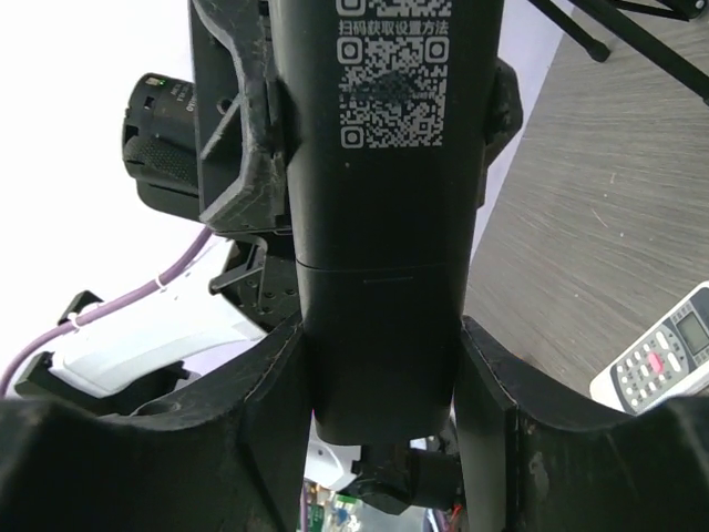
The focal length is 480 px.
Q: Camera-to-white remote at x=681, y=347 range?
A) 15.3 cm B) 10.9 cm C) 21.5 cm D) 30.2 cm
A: D
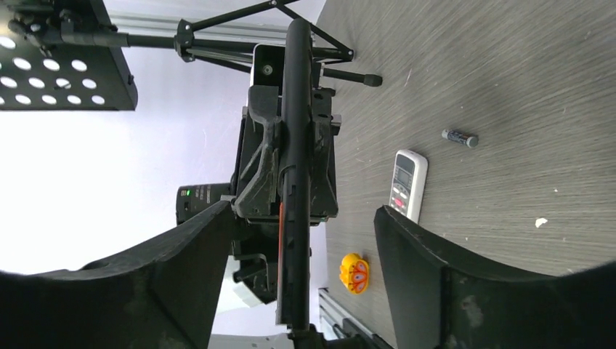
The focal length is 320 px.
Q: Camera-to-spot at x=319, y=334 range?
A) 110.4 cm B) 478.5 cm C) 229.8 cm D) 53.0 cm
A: D
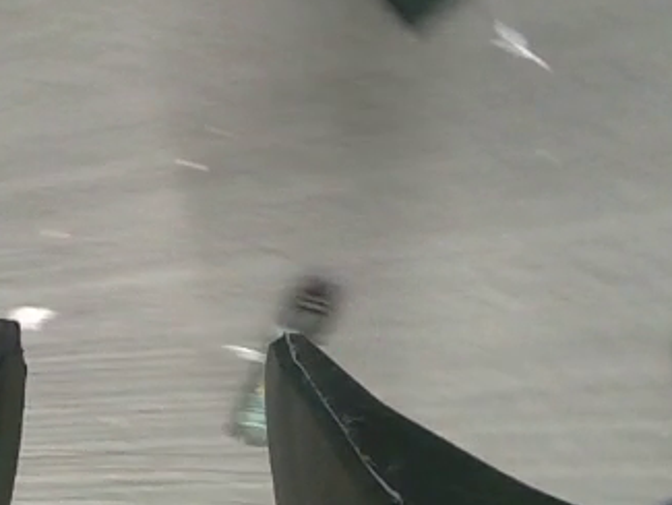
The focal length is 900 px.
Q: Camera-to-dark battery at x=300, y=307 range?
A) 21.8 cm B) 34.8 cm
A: A
